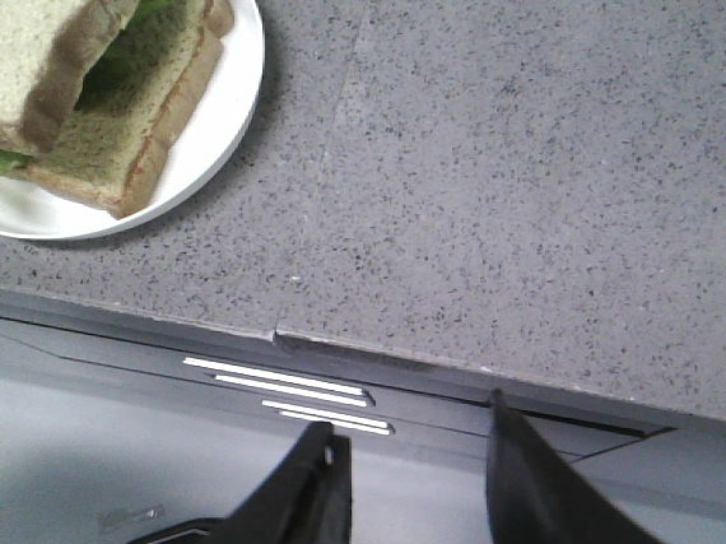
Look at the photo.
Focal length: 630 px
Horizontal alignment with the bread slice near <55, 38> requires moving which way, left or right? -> left
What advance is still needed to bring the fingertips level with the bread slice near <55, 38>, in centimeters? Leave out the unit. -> 17.6
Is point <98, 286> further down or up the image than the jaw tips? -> up
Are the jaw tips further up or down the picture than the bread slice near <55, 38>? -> down
